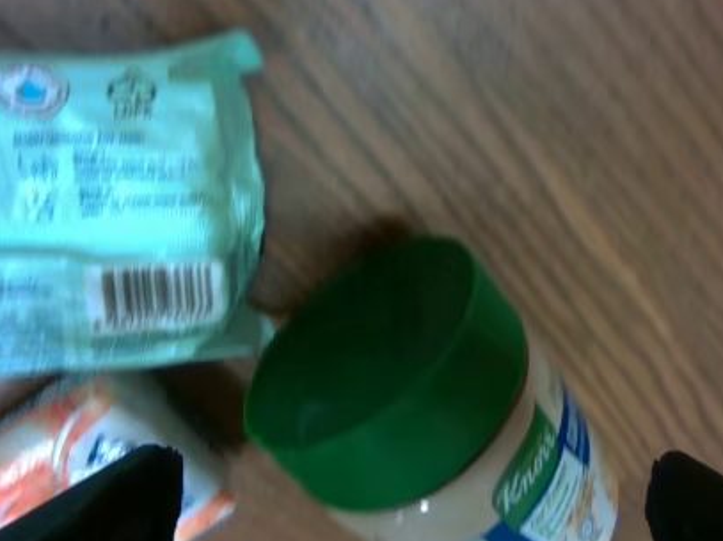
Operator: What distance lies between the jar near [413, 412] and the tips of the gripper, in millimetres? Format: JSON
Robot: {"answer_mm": 19}
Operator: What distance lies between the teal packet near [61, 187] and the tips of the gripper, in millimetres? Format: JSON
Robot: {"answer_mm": 92}
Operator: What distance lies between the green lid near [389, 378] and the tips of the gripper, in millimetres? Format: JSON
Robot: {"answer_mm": 26}
